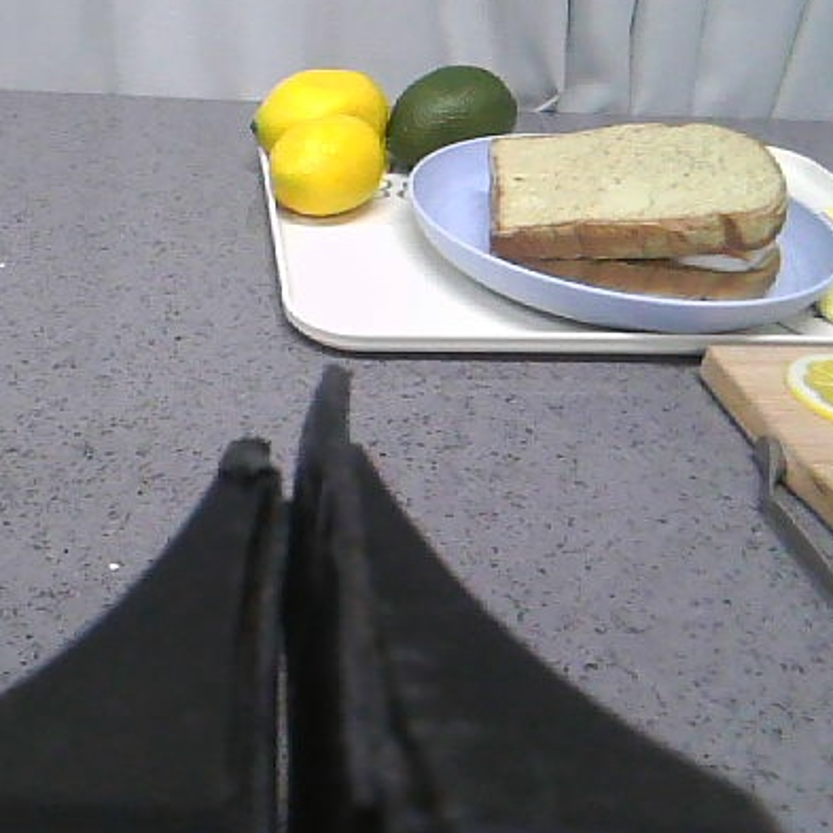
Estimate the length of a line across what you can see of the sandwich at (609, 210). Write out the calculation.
Physical size ≈ 13.8 cm
Edges: (490, 210), (785, 210)
Apparent size = 785 − 490 = 295 px
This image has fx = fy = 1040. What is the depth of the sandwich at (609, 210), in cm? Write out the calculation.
Distance = focal length × physical size / apparent size = 1040 × 13.8 / 295 = 48.7 cm
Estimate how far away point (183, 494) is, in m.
0.38
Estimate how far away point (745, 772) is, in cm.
29.1
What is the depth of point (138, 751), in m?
0.06
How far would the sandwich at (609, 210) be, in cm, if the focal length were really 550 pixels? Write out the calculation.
Distance = focal length × physical size / apparent size = 550 × 13.8 / 295 = 25.7 cm
